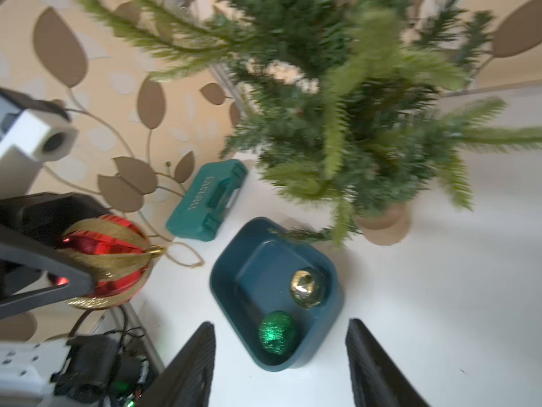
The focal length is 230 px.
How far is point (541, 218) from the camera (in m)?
0.287
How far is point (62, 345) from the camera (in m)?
0.413
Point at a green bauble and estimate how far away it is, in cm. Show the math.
Location: (278, 334)
Edges: (259, 328), (297, 336)
Span in pixels = sqrt((297 - 259)^2 + (336 - 328)^2) = 39 px
True span ≈ 5.8 cm
Depth = focal length * true span / span in pixels = 230 * 5.8 / 39 = 34.2 cm
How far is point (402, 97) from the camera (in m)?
0.210
